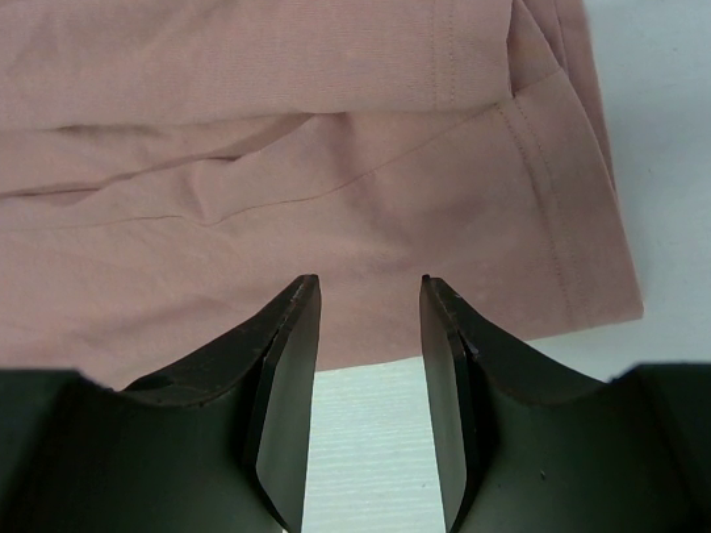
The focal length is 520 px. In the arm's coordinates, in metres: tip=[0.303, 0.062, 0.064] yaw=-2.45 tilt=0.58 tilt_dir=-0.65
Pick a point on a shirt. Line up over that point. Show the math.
Shirt: pixel (281, 59)
Where the gripper would land: (392, 222)
Offset right in the image ≈ -0.043 m
Offset up in the image ≈ 0.063 m
Image right, in the arm's axes = (cos(yaw), sin(yaw)) = (cos(-2.45), sin(-2.45)) = (-0.770, -0.638)
Image up, in the arm's axes = (-sin(yaw), cos(yaw)) = (0.638, -0.770)
Move = offset right · image right + offset up · image up = -0.043 · (-0.770, -0.638) + 0.063 · (0.638, -0.770) = (0.073, -0.021) m
Target = tip + move = (0.303, 0.062) + (0.073, -0.021) = (0.376, 0.041) m
Distance to move = √(0.073² + (-0.021)²) = 0.076 m
Lined up before the move (within 0.02 m)? 0.076 ≥ 0.02, so no
